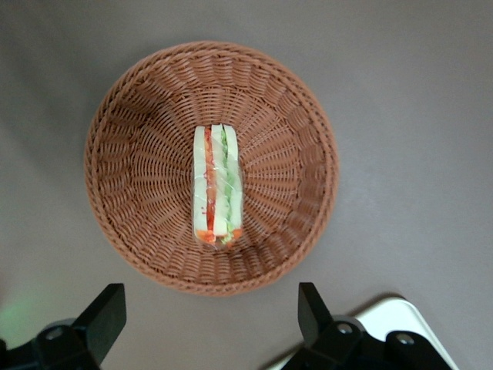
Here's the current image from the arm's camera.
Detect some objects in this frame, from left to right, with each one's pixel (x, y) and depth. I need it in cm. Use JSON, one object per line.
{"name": "brown wicker basket", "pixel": [138, 154], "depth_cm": 37.9}
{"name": "wrapped sandwich", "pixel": [217, 208], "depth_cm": 28.6}
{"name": "white plastic object", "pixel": [387, 315], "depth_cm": 42.4}

